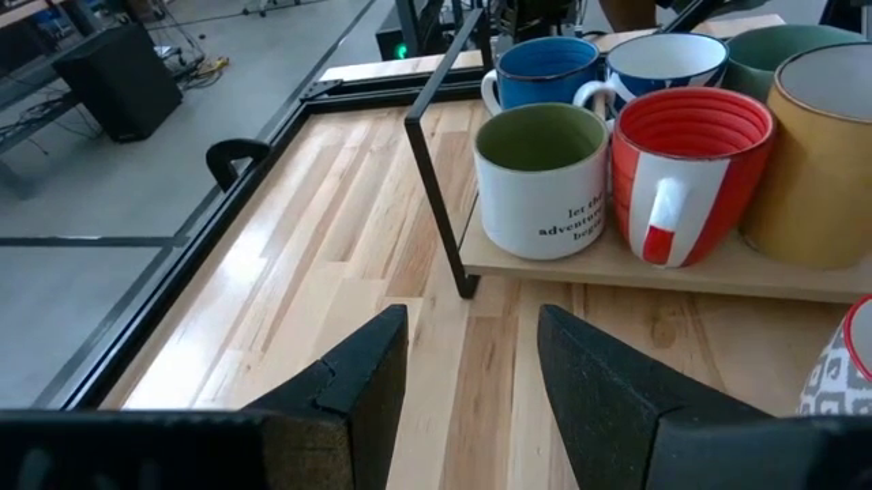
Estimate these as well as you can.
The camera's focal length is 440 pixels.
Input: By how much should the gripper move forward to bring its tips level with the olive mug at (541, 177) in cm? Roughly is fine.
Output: About 19cm
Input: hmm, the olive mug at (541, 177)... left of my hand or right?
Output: Right
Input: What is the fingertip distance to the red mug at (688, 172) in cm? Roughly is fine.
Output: About 20cm
